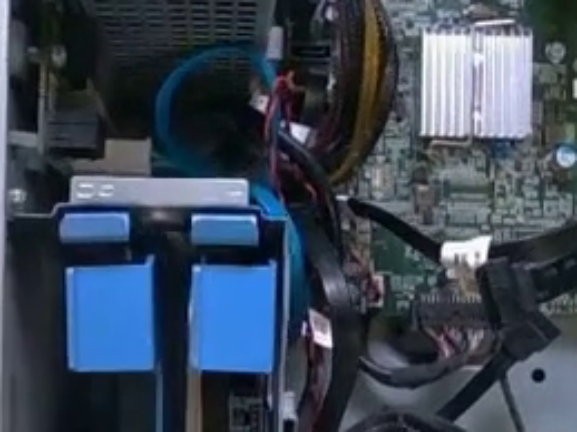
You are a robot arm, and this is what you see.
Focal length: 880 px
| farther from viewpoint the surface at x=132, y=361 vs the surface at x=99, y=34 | the surface at x=99, y=34 |
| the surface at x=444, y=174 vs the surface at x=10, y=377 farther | the surface at x=444, y=174 |
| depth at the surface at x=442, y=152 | 14.3 inches |
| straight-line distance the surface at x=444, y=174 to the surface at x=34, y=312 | 7.4 inches |
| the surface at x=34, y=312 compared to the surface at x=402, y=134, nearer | the surface at x=34, y=312 |
